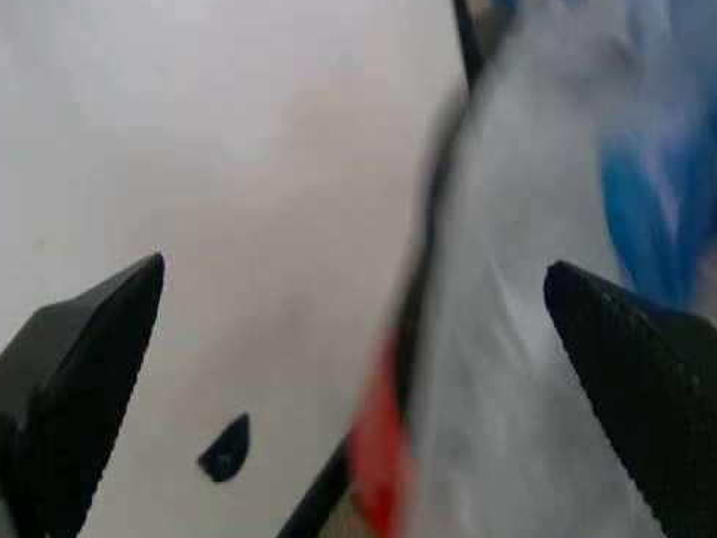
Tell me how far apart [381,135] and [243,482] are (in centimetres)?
35.6

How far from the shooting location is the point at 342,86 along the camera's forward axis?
1.819 ft

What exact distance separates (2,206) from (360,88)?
0.382m

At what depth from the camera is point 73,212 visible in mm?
369

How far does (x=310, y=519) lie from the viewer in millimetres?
615

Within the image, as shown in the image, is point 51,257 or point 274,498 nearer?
point 51,257

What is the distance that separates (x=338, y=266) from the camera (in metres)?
0.592

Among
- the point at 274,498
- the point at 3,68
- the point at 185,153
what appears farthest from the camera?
the point at 274,498

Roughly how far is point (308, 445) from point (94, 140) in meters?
0.369

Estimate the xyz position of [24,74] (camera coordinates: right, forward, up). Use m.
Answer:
(-0.248, 0.332, 0.108)

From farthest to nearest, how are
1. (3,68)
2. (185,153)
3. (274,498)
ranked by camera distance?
1. (274,498)
2. (185,153)
3. (3,68)

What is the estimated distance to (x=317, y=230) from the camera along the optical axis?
55.9 cm

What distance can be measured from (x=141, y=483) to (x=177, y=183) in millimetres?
221

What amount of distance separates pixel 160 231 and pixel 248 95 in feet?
0.439

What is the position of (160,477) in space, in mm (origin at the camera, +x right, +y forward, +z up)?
(-197, 460, -157)

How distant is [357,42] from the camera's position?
1.842 ft

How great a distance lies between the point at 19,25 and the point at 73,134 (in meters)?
0.066

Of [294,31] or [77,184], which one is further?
[294,31]

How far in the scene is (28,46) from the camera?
0.332 metres

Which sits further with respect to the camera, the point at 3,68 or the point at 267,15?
the point at 267,15

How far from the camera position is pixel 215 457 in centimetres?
50.2

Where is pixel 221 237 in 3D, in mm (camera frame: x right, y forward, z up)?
(-137, 471, 23)

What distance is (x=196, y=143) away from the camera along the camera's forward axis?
0.437 m
